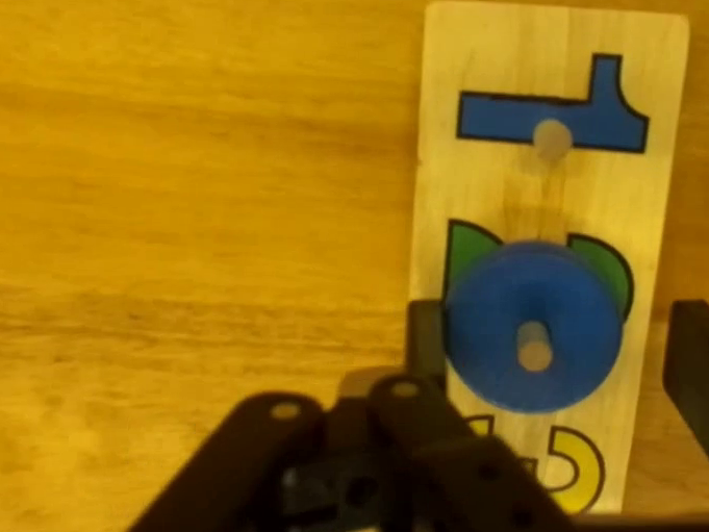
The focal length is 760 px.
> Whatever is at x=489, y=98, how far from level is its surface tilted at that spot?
~3 deg
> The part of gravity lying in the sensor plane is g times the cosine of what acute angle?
~71 deg
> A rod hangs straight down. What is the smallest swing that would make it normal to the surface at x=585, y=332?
~6 deg
